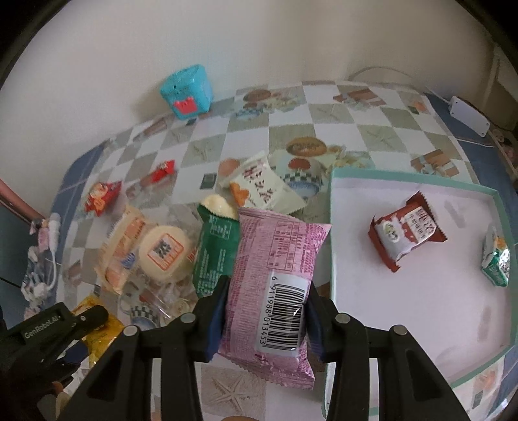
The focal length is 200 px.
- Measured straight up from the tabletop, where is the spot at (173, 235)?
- 0.042 m
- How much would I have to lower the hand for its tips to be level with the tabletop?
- 0.057 m
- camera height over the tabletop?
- 0.188 m
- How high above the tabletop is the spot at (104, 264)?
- 0.050 m
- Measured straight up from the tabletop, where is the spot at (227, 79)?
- 0.030 m
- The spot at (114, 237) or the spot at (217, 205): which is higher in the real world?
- The spot at (114, 237)
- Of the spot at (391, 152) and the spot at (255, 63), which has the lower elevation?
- The spot at (391, 152)
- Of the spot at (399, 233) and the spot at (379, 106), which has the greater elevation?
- The spot at (399, 233)
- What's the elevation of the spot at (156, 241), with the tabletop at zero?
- 0.050 m
